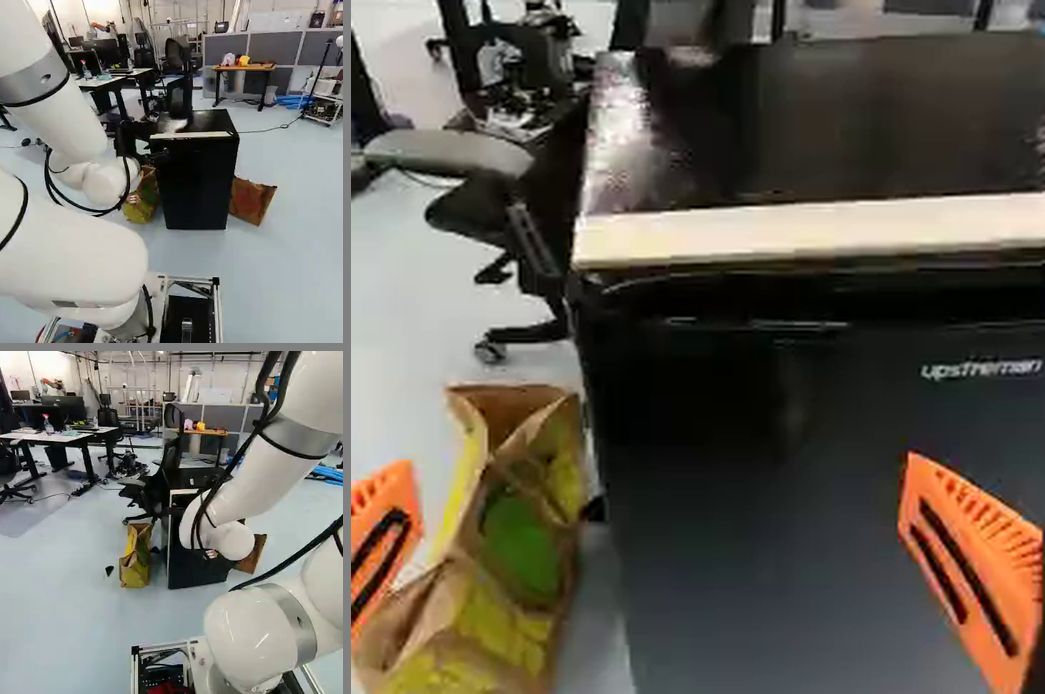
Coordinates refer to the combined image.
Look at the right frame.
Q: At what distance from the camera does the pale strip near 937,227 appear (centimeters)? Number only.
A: 35.6
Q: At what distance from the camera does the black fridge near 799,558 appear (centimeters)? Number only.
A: 49.7
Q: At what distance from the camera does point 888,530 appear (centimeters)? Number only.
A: 47.7
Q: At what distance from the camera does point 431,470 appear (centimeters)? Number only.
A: 119.3
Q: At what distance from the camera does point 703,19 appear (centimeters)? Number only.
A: 80.6
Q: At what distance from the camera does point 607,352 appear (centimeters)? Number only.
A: 33.8
